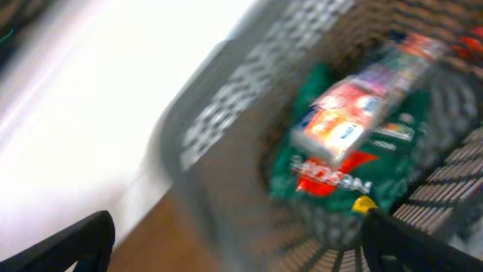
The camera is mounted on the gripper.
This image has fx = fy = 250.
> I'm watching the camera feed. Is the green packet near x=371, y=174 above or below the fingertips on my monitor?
The green packet near x=371, y=174 appears above the fingertips in the photo.
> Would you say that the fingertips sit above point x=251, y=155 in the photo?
Nope.
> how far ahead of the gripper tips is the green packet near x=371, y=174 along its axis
Counting only the direction the gripper points, the green packet near x=371, y=174 is ahead of the jaw tips by 239mm.
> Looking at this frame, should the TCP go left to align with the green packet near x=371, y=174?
nope
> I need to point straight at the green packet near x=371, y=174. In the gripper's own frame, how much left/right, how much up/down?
The in-plane displacement from the gripper axis to the green packet near x=371, y=174 amounts to 197mm to the right and 142mm down.
